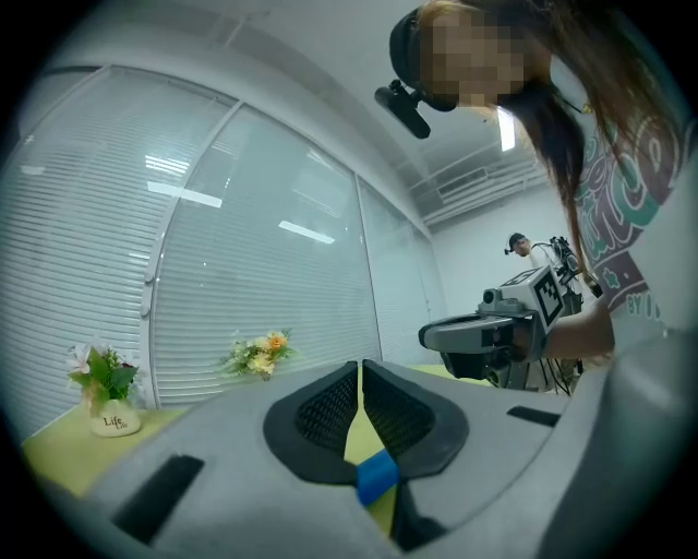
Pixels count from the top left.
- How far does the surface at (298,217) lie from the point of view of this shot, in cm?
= 78.8
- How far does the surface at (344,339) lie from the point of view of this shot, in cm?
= 81.1
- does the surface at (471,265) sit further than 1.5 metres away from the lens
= Yes.
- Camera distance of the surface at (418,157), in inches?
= 83.5
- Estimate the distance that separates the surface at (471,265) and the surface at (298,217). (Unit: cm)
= 284.8
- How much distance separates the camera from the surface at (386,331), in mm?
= 1085
